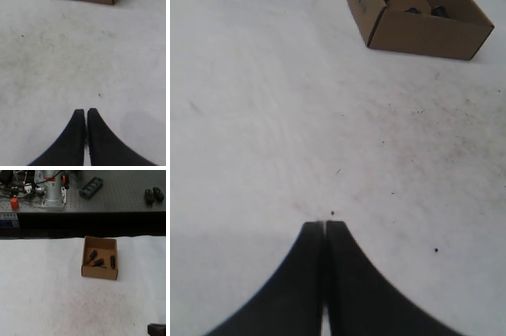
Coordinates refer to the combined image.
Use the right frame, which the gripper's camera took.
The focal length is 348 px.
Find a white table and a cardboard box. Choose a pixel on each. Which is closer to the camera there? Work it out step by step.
White table: at (221, 124), depth ≈ 27.7 cm
Cardboard box: at (427, 32), depth ≈ 40.7 cm
Comparison: 27.7 < 40.7
Closer: white table
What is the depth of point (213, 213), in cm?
22.6
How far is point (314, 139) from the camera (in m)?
0.291
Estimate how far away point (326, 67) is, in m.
0.362
